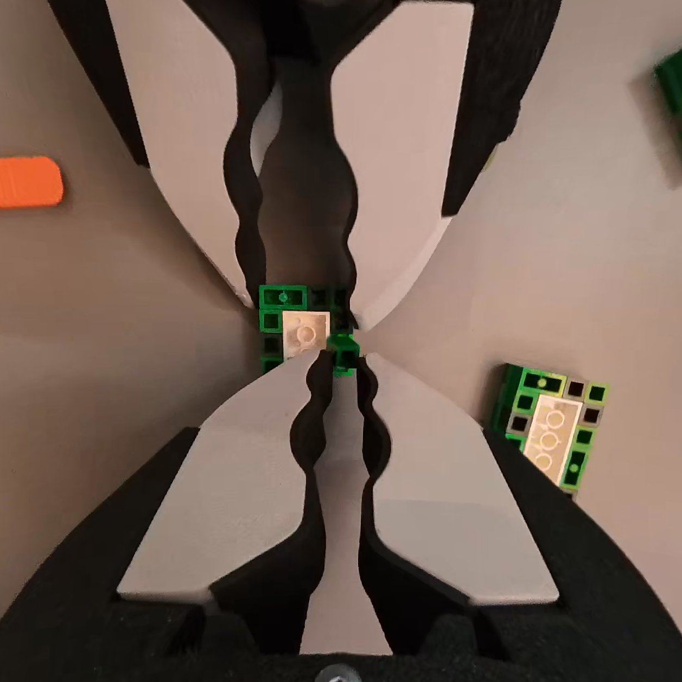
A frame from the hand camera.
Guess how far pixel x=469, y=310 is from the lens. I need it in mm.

roughly 166 mm

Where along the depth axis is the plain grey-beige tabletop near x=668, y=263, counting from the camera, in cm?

roughly 16.4 cm

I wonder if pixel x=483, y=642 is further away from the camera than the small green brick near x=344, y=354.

nope

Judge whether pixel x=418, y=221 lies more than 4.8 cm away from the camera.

yep

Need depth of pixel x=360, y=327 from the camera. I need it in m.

roughly 0.151 m

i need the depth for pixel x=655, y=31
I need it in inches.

roughly 6.2 in

